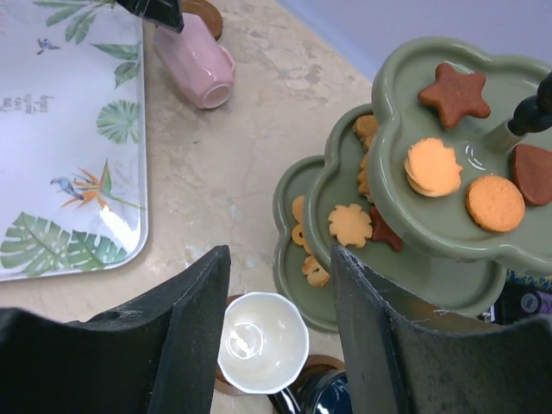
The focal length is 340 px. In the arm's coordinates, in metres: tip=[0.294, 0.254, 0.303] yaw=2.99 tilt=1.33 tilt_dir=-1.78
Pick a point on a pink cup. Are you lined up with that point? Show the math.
Pink cup: at (200, 65)
Spot straight below the gripper: (227, 329)
Offset right in the picture ≈ -0.066 m
Offset up in the picture ≈ 0.319 m
Picture right, in the arm's axes = (cos(yaw), sin(yaw)) = (cos(2.99), sin(2.99)) = (-0.989, 0.151)
Picture up, in the arm's axes = (-sin(yaw), cos(yaw)) = (-0.151, -0.989)
Move = offset right * picture right + offset up * picture up = -0.066 * (-0.989, 0.151) + 0.319 * (-0.151, -0.989) = (0.017, -0.325) m
Target = tip + move = (0.294, 0.254) + (0.017, -0.325) = (0.311, -0.071) m
Distance to move = sqrt(0.017^2 + (-0.325)^2) = 0.325 m
Lined up (within 0.02 m)? 0.325 >= 0.02, so no
